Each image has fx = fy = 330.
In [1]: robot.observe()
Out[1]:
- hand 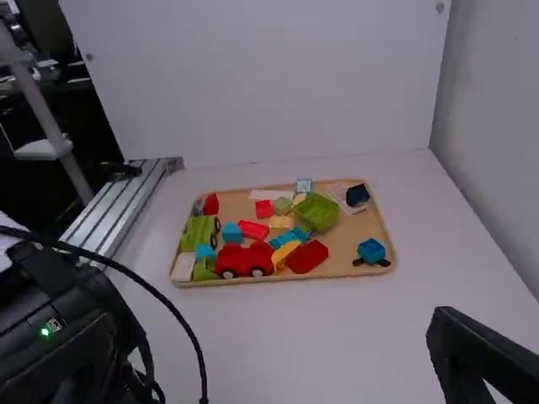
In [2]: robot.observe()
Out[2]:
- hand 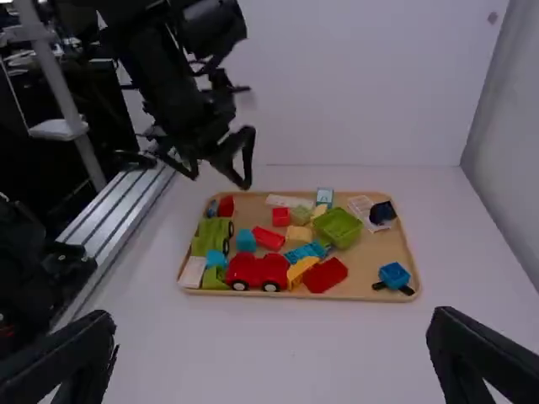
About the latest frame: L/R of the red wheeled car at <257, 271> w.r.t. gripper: left
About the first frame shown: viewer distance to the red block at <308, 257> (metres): 0.535
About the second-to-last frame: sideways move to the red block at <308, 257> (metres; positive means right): 0.058
